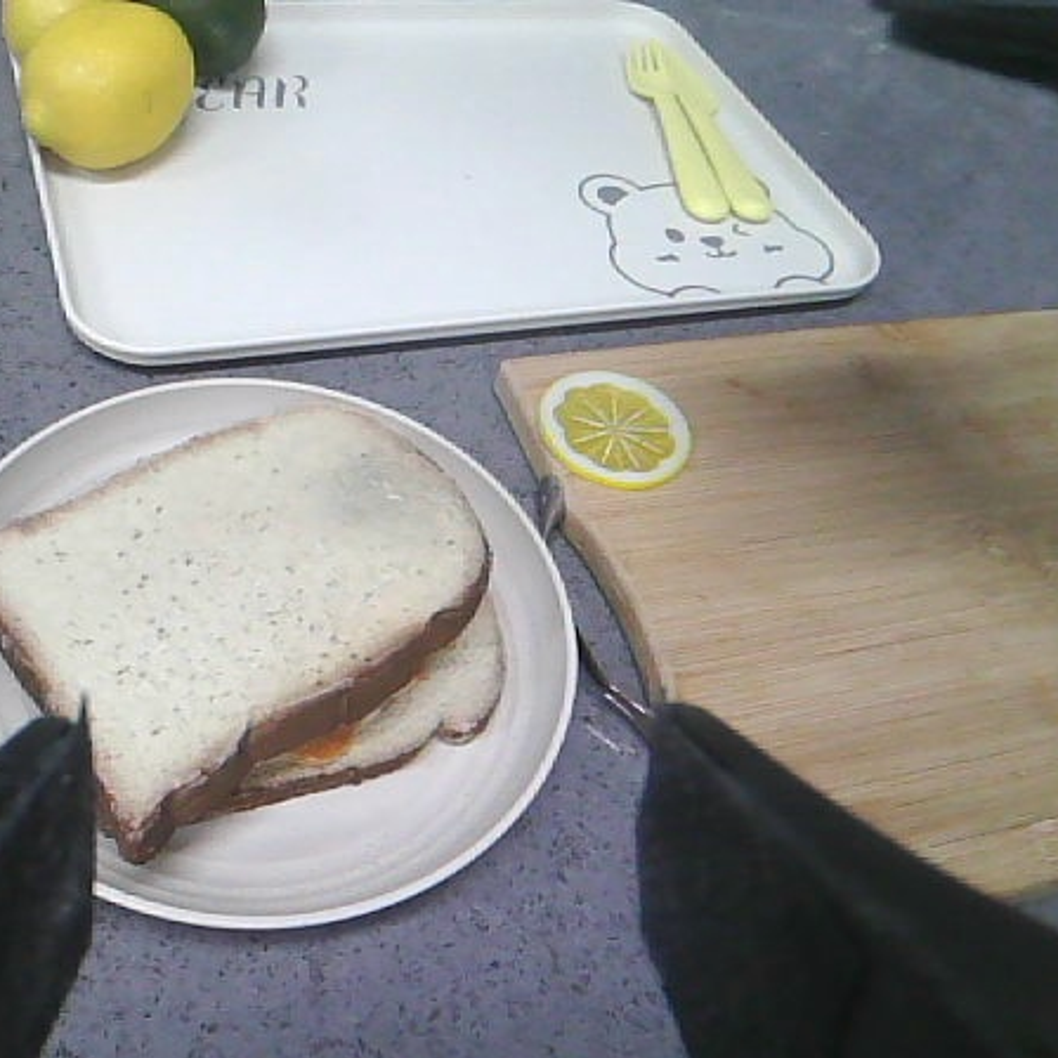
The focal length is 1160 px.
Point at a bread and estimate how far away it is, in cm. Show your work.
Position in the image: (237, 596)
Opposite edges: (46, 707), (432, 465)
Apparent size = √((432 − 46)² + (707 − 465)²) = 456 px
Actual size ≈ 13.8 cm
Distance from the camera = focal length × actual size / apparent size = 1160 × 13.8 / 456 = 35.1 cm
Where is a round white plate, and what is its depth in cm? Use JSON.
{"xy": [331, 856], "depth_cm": 32.8}
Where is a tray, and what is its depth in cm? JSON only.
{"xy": [412, 166], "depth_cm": 56.6}
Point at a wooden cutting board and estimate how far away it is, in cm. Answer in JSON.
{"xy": [872, 572], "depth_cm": 41.4}
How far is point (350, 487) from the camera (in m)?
0.36
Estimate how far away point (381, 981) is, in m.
0.31
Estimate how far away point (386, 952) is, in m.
0.32
